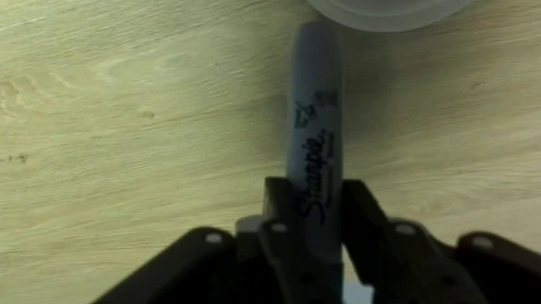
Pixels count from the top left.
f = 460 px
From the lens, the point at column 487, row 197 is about 44.0 centimeters away.
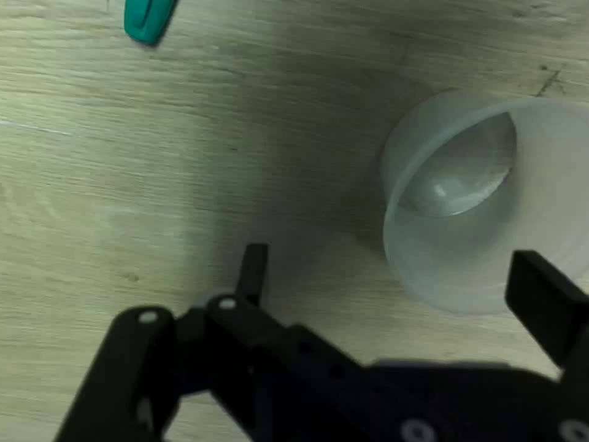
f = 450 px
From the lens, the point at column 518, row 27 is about 23.5 centimeters away.
